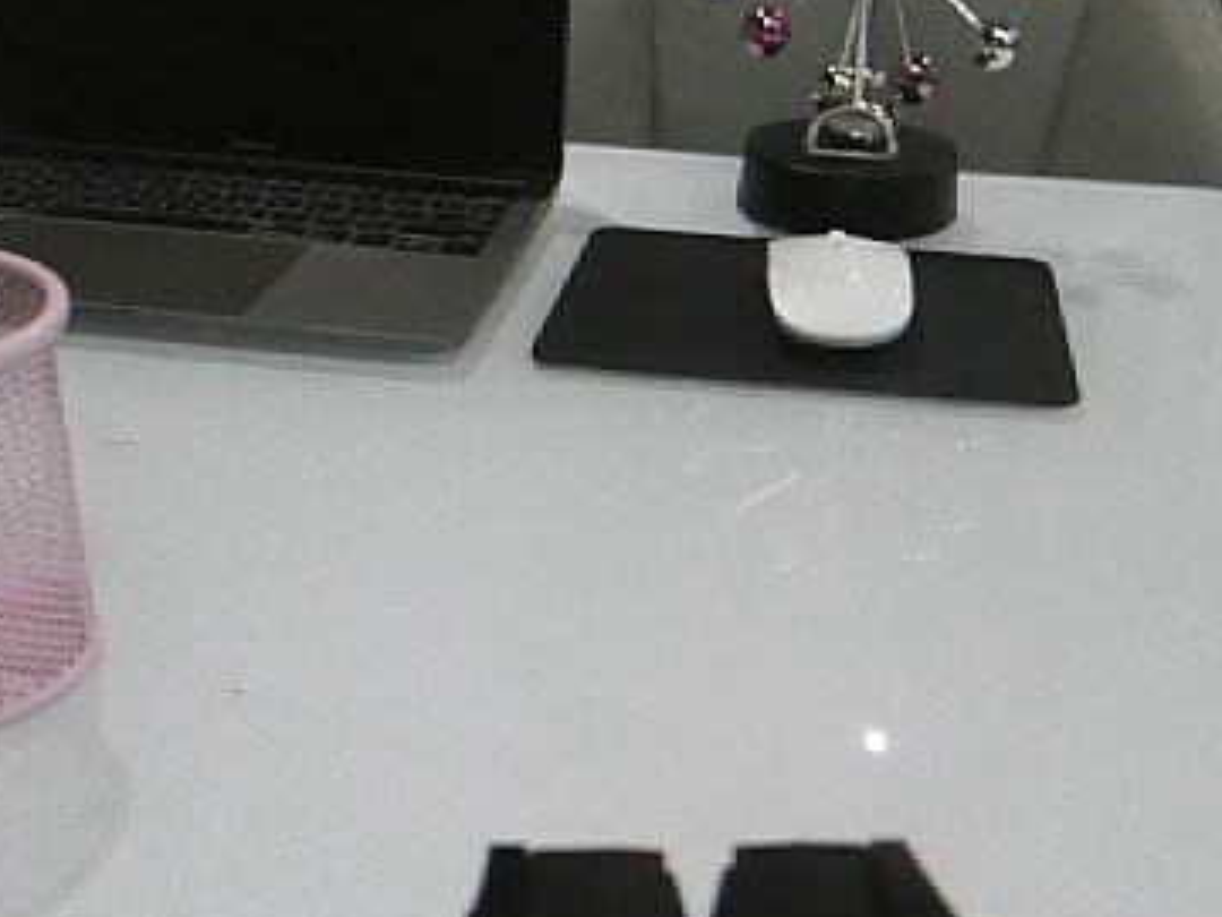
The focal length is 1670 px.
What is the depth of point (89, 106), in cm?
82.2
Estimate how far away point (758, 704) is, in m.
0.442
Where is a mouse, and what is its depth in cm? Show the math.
Pixel: (836, 286)
Edge pixels: (768, 286), (911, 286)
Apparent span = 911 − 768 = 143 px
Physical span ≈ 5.6 cm
Distance = focal length × physical span / apparent span = 1670 × 5.6 / 143 = 65.4 cm
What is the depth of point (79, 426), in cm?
57.0
